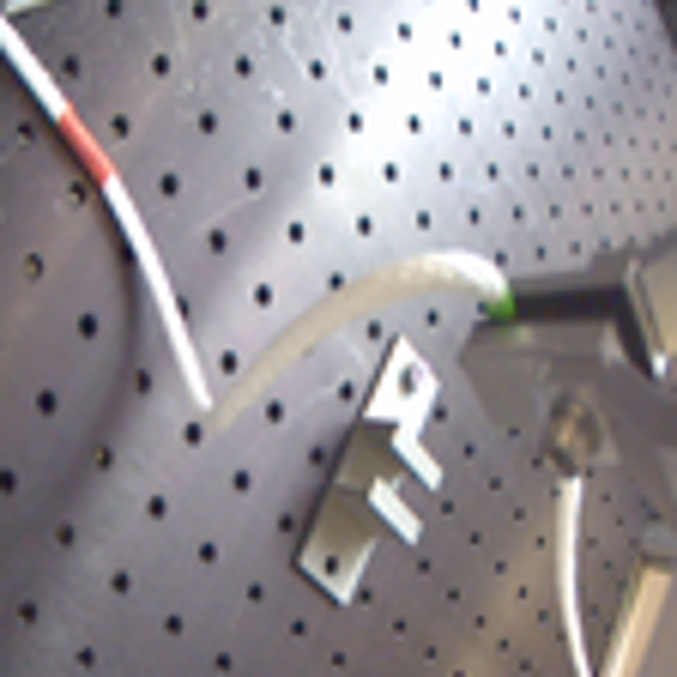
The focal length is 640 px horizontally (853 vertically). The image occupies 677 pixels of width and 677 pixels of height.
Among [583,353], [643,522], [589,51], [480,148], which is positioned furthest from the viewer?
[643,522]

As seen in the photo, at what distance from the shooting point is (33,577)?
0.198m

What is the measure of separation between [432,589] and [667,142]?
1.101 ft

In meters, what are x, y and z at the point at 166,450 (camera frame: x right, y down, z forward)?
(-0.063, 0.031, 0.227)

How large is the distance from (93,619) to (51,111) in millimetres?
135

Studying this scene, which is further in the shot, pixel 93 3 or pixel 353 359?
pixel 353 359

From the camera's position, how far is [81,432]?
0.210 meters

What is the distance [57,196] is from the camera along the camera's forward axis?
205 millimetres

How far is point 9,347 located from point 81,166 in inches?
2.13

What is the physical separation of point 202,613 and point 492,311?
156mm

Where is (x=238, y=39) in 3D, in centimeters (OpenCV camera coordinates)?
(-4.1, -9.1, 24.5)

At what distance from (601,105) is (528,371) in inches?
12.96

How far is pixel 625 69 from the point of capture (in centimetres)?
41.5

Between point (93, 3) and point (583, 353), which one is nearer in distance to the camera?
point (583, 353)

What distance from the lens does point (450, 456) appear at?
30.7 cm

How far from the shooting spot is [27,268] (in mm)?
213

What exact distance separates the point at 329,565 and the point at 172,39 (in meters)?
0.180

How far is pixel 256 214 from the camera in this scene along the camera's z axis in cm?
25.0

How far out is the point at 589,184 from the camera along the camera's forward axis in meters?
0.381

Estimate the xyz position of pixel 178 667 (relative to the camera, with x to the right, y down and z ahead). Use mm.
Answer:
(-62, 95, 227)

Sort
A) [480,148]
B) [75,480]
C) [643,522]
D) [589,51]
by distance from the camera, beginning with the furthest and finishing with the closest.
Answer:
1. [643,522]
2. [589,51]
3. [480,148]
4. [75,480]

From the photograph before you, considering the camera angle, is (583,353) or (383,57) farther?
(383,57)

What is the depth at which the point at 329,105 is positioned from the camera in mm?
270
